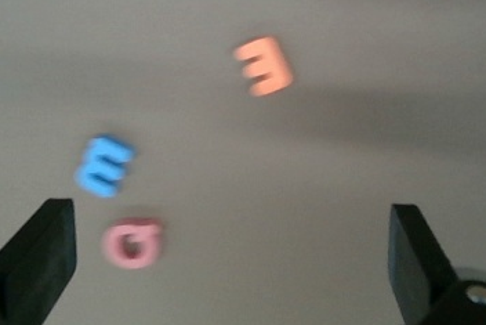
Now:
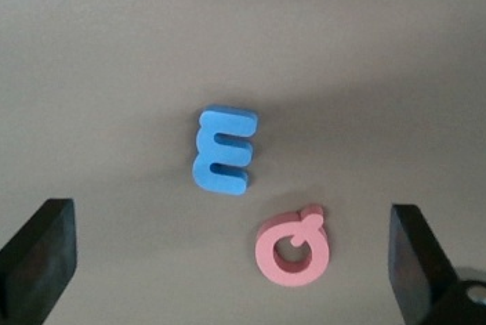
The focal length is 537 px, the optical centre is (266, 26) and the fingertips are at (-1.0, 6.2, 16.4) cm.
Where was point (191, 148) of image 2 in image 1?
[78, 159]
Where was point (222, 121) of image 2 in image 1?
[107, 147]
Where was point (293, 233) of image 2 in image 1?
[136, 232]
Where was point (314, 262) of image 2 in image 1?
[144, 256]
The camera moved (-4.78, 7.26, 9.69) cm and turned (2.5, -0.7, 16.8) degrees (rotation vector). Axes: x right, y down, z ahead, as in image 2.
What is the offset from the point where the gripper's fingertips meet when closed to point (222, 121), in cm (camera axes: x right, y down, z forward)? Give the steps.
Same point in image 1: (107, 147)
Lens distortion: small
With the camera's turn undone = (107, 147) rotated by (-2.5, 0.7, -16.8) degrees = (158, 212)
Parallax in y = 212 - 121 = 91 px
Pixels from centre = 212 - 26 = 186 px
Depth = (focal length * move down - pixels from centre * move ahead) / parallax = (537 * 7.26 - 186 * 9.69) / 91 = (3898.62 - 1802.34) / 91 = 2096.28 / 91 = 23.0 cm
Right of the camera = (x - centre x) * depth / focal length = (222 - 266) * 23.0 / 537 = -1.9 cm
Down from the camera = (y - centre y) * depth / focal length = (121 - 26) * 23.0 / 537 = 4.1 cm
From the fingertips = (right, down, depth) - fingertips = (-1.9, 4.1, 23.0) - (-1.0, 6.2, 16.4) = (-0.9, -2.1, 6.6) cm
If I closed now, would that point be between the fingertips? no
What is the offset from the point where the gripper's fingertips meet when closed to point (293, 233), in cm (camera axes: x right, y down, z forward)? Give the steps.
Same point in image 1: (136, 232)
Lens distortion: small
With the camera's turn undone = (136, 232) rotated by (-2.5, 0.7, -16.8) degrees = (210, 287)
Parallax in x = 210 - 293 = -83 px
Pixels from centre = 210 - 266 = -56 px
Depth = (focal length * move right - pixels from centre * move ahead) / parallax = (537 * (-4.78) - (-56) * 9.69) / (-83) = (-2566.86 - (-542.64)) / (-83) = -2024.22 / (-83) = 24.4 cm
Right of the camera = (x - centre x) * depth / focal length = (293 - 266) * 24.4 / 537 = 1.2 cm
Down from the camera = (y - centre y) * depth / focal length = (233 - 26) * 24.4 / 537 = 9.4 cm
From the fingertips = (right, down, depth) - fingertips = (1.2, 9.4, 24.4) - (-1.0, 6.2, 16.4) = (2.2, 3.2, 8.0) cm
If I closed now, would that point be between the fingertips? no
